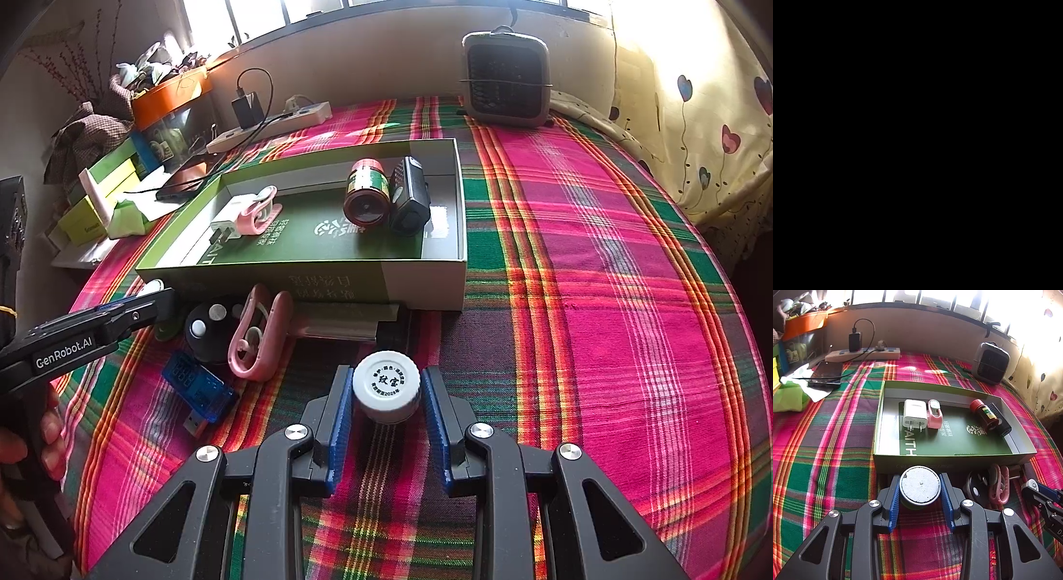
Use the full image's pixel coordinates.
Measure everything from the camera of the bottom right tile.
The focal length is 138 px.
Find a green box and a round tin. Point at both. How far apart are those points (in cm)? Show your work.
Green box: at (987, 460), depth ≈ 14.4 cm
Round tin: at (920, 485), depth ≈ 10.3 cm
Difference across the image ≈ 7.8 cm
Depth difference = 14.4 − 10.3 = 4.1 cm
Distance = √(difference across the image² + depth difference²) = √(7.8² + 4.1²) = 8.8 cm
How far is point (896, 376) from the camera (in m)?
0.288
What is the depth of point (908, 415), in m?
0.179
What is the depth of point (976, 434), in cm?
21.0
